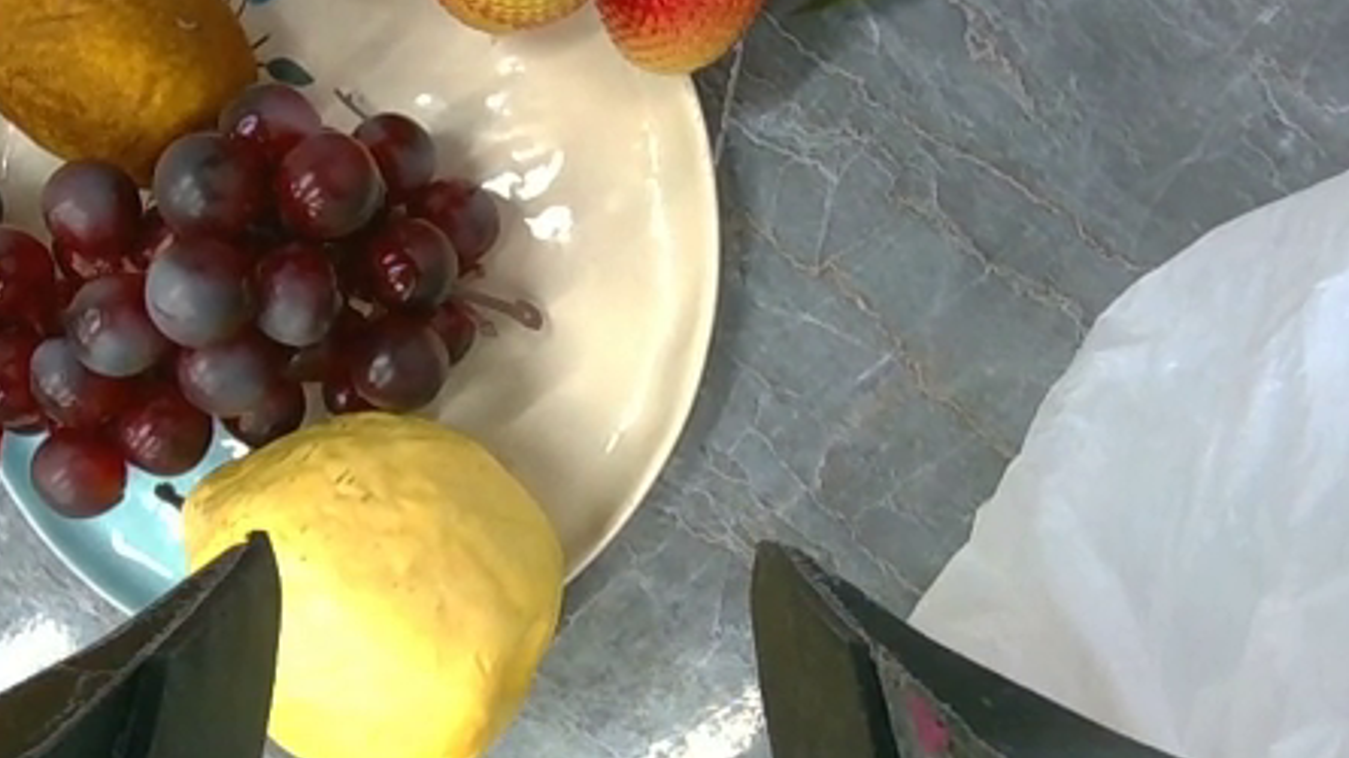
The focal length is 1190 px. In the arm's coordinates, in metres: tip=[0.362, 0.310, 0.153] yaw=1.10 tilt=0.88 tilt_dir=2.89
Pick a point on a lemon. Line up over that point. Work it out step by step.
Lemon: pixel (419, 556)
Spot straight below the gripper: (672, 487)
Error right in the picture ≈ -0.038 m
Error up in the picture ≈ -0.008 m
Picture right, in the arm's axes = (cos(yaw), sin(yaw)) = (cos(1.10), sin(1.10)) = (0.454, 0.891)
Picture up, in the arm's axes = (-sin(yaw), cos(yaw)) = (-0.891, 0.454)
Move = error right × picture right + error up × picture up = -0.038 × (0.454, 0.891) + (-0.008) × (-0.891, 0.454) = (-0.010, -0.037) m
Goal = tip + move = (0.362, 0.310) + (-0.010, -0.037) = (0.352, 0.273) m
Distance to move = √((-0.010)² + (-0.037)²) = 0.038 m
Lined up already (within 0.02 m)? 0.038 ≥ 0.02, so no
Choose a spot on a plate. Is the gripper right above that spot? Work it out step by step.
Plate: pixel (592, 156)
Spot straight below the gripper: (672, 487)
Error right in the picture ≈ -0.016 m
Error up in the picture ≈ 0.077 m
Picture right, in the arm's axes = (cos(yaw), sin(yaw)) = (cos(1.10), sin(1.10)) = (0.454, 0.891)
Picture up, in the arm's axes = (-sin(yaw), cos(yaw)) = (-0.891, 0.454)
Move = error right × picture right + error up × picture up = -0.016 × (0.454, 0.891) + 0.077 × (-0.891, 0.454) = (-0.076, 0.021) m
Goal = tip + move = (0.362, 0.310) + (-0.076, 0.021) = (0.286, 0.331) m
Distance to move = √((-0.076)² + 0.021²) = 0.079 m
Lined up (within 0.02 m)? 0.079 ≥ 0.02, so no
